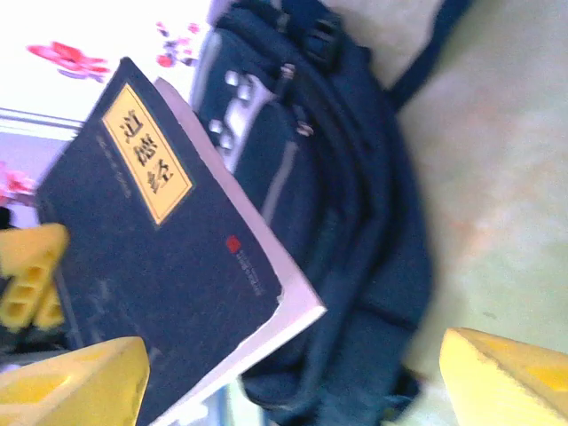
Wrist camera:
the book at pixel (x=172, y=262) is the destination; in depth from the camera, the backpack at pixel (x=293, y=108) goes closer
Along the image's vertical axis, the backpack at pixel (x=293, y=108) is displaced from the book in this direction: up.
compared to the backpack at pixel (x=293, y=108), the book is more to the left in this shot.
